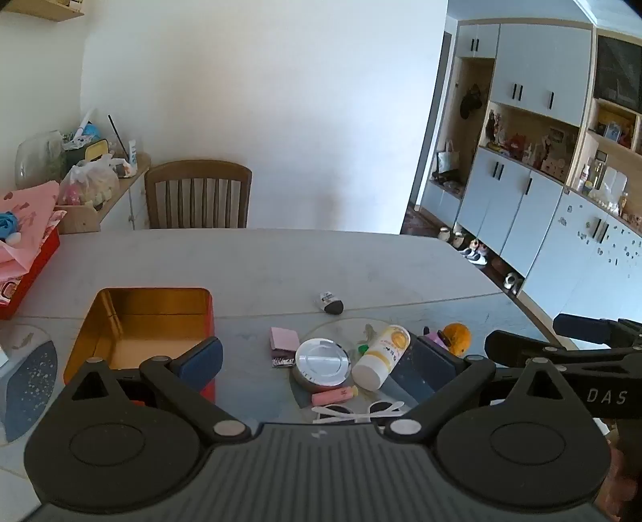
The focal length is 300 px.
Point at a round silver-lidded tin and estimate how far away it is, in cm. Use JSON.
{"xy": [322, 365], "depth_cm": 37.4}
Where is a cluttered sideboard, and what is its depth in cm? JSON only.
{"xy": [540, 138], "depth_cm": 188.6}
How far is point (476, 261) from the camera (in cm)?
239.8
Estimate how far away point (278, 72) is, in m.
1.036
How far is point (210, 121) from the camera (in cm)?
107.5
